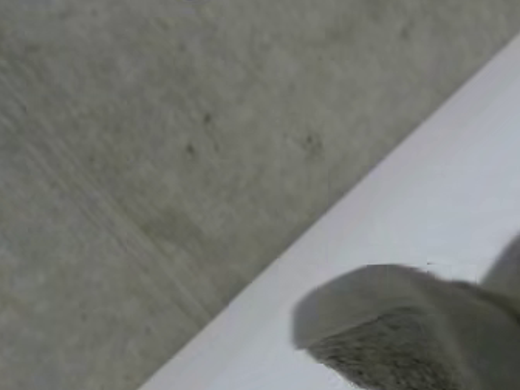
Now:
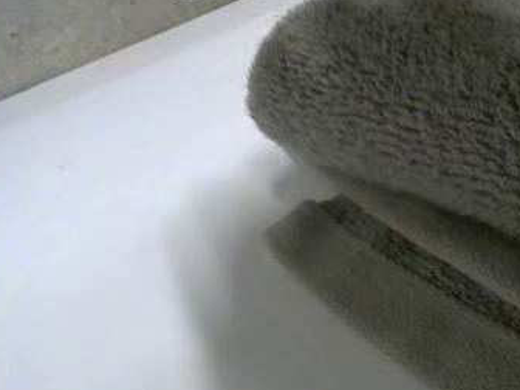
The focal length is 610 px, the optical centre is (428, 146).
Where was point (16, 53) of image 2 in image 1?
out of view
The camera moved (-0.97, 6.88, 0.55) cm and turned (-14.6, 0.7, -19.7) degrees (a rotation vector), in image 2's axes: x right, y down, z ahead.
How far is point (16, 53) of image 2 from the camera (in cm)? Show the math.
Same point in image 1: out of view, so can't triangulate
Estimated depth ≈ 56.9 cm
